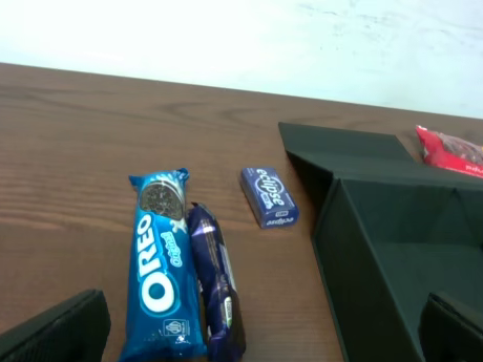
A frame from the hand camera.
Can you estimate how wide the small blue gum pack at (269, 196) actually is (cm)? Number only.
4.1
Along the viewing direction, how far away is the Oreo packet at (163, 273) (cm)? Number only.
23.7
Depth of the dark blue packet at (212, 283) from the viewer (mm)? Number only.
254
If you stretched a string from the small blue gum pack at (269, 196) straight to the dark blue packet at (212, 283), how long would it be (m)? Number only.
0.122
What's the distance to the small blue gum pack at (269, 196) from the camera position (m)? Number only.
0.348
